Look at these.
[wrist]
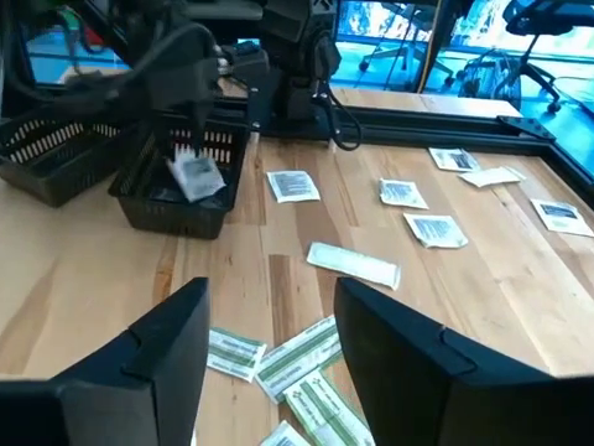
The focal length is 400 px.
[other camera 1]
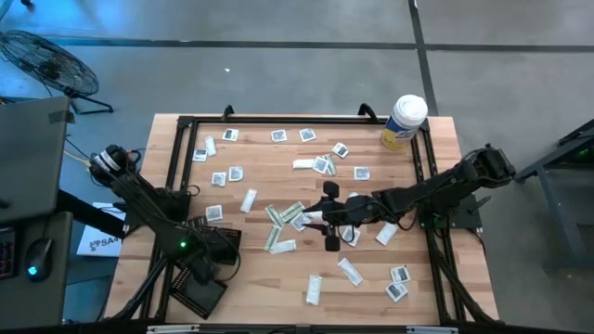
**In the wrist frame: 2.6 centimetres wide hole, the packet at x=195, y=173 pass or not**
no

